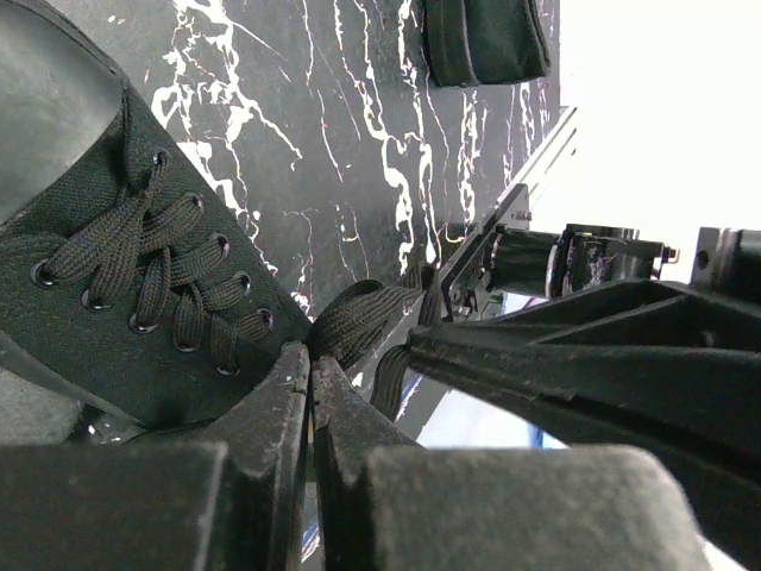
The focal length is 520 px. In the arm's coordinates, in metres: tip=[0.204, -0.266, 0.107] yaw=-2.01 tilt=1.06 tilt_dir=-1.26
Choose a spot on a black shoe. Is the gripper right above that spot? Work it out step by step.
Black shoe: at (484, 32)
Going straight down, the gripper lands at: (223, 328)
Offset right in the picture ≈ 0.240 m
Offset up in the picture ≈ 0.137 m
Picture right, in the arm's axes = (cos(yaw), sin(yaw)) = (cos(-2.01), sin(-2.01)) = (-0.425, -0.905)
Picture up, in the arm's axes = (-sin(yaw), cos(yaw)) = (0.905, -0.425)
Move = offset right × picture right + offset up × picture up = 0.240 × (-0.425, -0.905) + 0.137 × (0.905, -0.425) = (0.022, -0.275) m
Goal = tip + move = (0.204, -0.266) + (0.022, -0.275) = (0.226, -0.541) m
Distance to move = √(0.022² + (-0.275)²) = 0.276 m
Lined up (within 0.02 m)? 0.276 ≥ 0.02, so no
